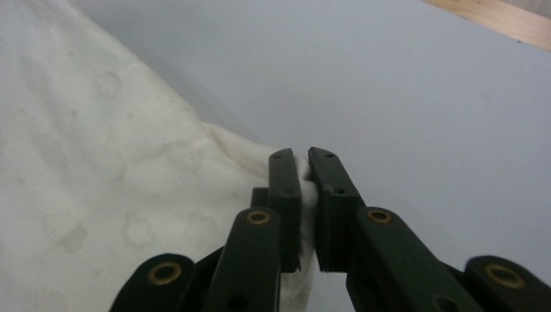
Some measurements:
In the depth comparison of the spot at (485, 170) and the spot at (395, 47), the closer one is the spot at (485, 170).
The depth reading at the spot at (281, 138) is 0.185 metres.
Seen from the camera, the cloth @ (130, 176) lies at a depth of 0.130 metres.
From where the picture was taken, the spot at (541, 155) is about 0.187 metres away.
